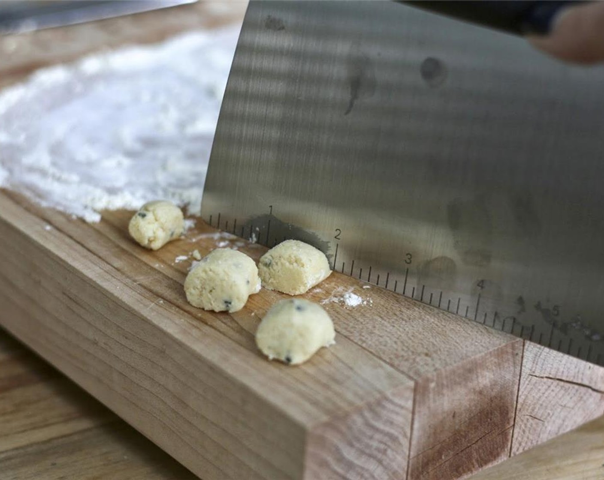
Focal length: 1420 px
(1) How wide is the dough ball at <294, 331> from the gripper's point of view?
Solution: The estimated width of the dough ball at <294, 331> is 0.022 metres.
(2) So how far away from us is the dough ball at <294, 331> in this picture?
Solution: Along the camera's viewing axis, the dough ball at <294, 331> is 0.399 metres out.
